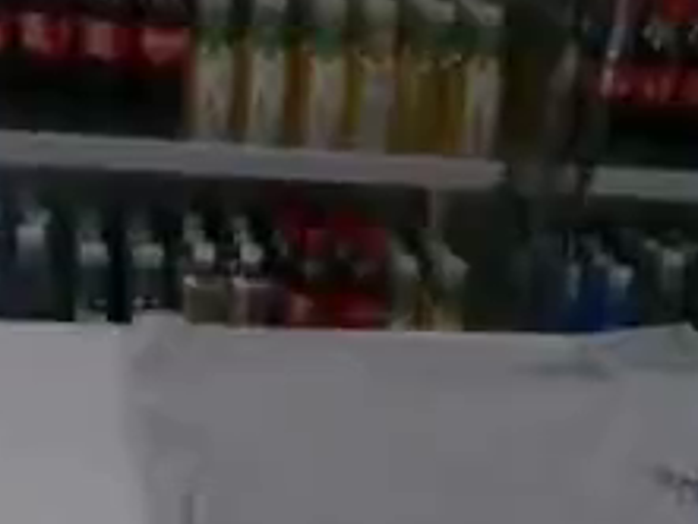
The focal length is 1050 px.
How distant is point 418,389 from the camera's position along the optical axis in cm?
59.1

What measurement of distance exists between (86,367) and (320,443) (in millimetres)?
142

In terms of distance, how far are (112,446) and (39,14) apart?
903mm

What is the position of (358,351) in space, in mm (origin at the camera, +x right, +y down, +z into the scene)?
(5, 56, 631)

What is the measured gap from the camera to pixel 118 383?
553 millimetres

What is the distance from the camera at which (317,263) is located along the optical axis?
1431mm

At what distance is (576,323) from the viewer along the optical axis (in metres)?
1.562

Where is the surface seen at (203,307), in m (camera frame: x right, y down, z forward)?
(-0.198, 0.064, 1.405)

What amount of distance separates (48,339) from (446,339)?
246 millimetres

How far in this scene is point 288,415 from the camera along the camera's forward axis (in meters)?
0.543

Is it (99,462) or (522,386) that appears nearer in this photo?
(99,462)

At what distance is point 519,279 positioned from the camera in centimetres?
144.8

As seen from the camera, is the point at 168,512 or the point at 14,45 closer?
the point at 168,512

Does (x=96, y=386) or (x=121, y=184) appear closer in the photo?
(x=96, y=386)

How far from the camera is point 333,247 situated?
4.724ft

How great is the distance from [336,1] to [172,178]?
0.362m

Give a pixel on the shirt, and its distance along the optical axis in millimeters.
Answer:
(547,503), 492 millimeters

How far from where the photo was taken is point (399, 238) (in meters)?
1.588
